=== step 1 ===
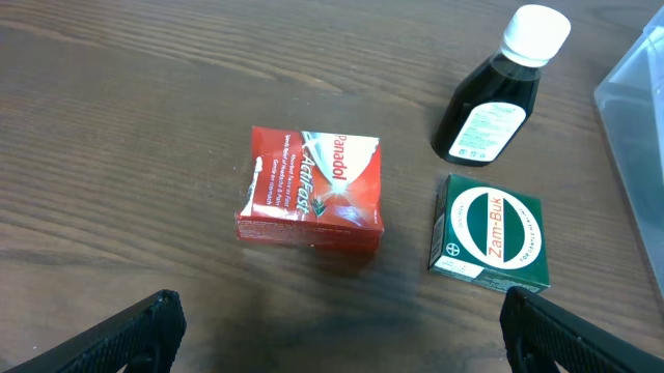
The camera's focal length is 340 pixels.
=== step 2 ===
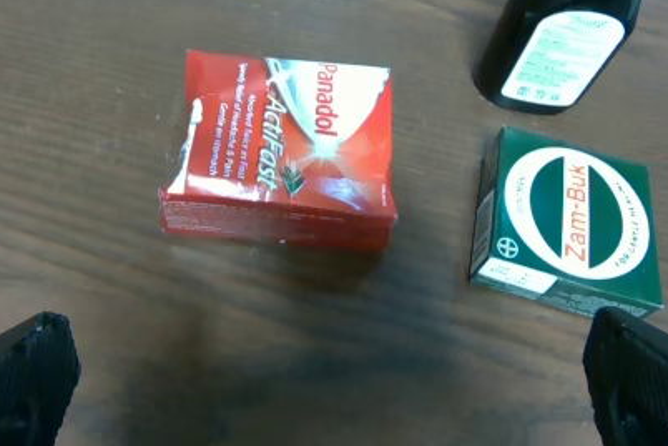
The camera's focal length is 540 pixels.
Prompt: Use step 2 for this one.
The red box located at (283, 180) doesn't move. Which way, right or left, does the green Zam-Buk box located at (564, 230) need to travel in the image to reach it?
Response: left

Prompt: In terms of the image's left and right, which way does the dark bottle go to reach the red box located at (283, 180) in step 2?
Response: left

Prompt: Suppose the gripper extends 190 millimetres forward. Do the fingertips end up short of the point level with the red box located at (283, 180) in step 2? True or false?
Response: false

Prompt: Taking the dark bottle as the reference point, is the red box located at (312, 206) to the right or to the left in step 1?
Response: left

